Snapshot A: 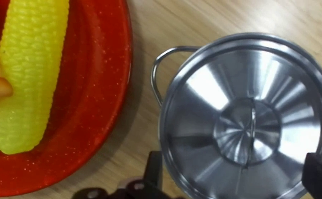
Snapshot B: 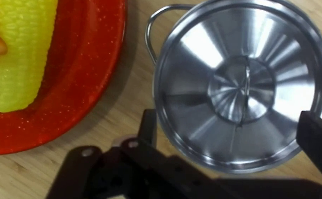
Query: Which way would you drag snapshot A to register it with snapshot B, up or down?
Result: Up
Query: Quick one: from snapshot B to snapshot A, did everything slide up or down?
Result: Down
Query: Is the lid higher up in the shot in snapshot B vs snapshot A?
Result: Yes
